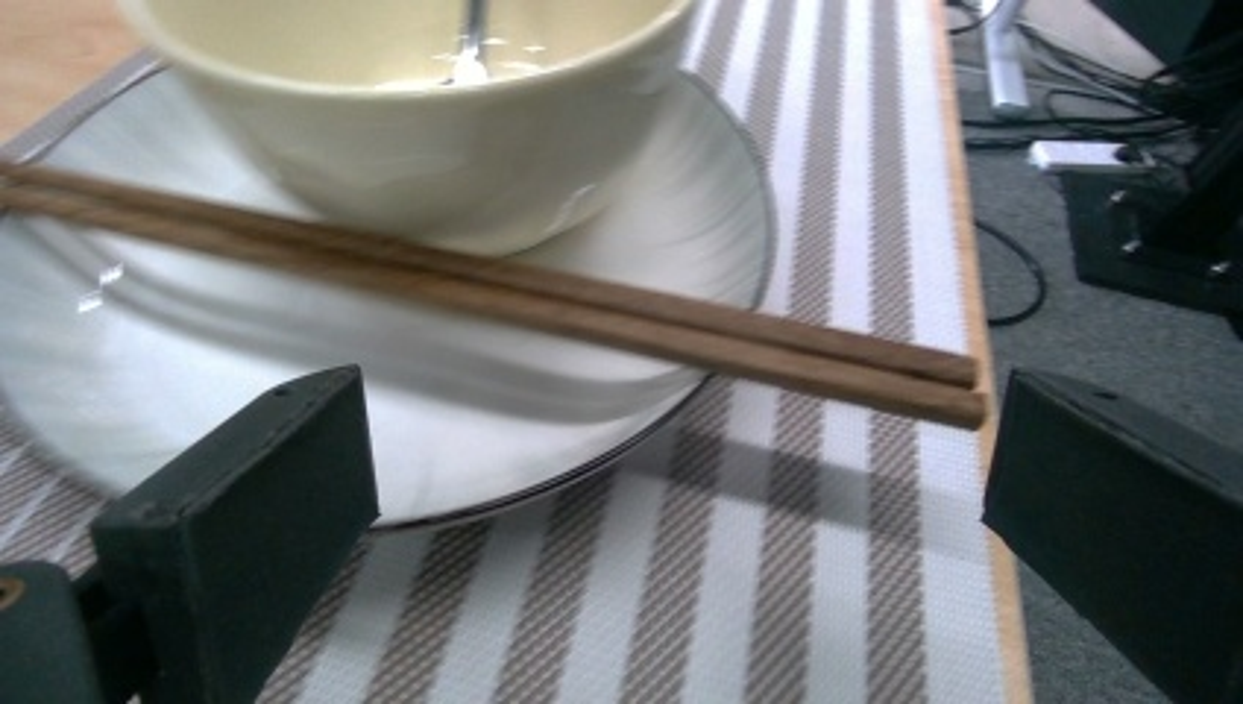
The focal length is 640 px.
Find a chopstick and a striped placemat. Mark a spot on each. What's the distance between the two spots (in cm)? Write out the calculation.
Chopstick: at (895, 376), depth ≈ 11.8 cm
Striped placemat: at (757, 567), depth ≈ 13.3 cm
Offset in the image plane ≈ 4.6 cm
Depth offset = 13.3 − 11.8 = 1.5 cm
Distance = √(offset in the image plane² + depth offset²) = √(4.6² + 1.5²) = 4.8 cm
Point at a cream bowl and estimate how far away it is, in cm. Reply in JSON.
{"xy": [473, 168], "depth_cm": 11.9}
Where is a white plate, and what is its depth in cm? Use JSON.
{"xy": [153, 332], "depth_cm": 15.1}
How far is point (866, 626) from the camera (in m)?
0.126
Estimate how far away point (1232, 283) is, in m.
1.085
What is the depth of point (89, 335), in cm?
14.0
